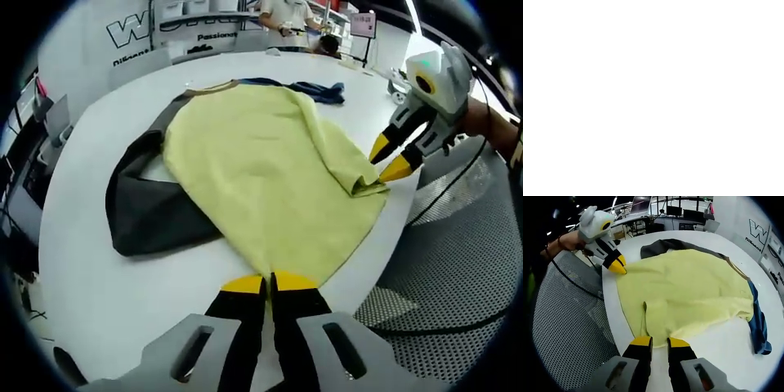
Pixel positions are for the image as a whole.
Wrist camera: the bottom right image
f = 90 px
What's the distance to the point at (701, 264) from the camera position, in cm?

About 21.6 cm from the camera.

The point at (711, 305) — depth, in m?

It's roughly 0.145 m from the lens.

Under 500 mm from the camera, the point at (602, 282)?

yes

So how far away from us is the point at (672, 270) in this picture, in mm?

200 mm.

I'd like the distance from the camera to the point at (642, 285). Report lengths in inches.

Around 7.0 in.

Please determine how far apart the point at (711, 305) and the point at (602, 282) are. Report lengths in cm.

approx 28.4 cm

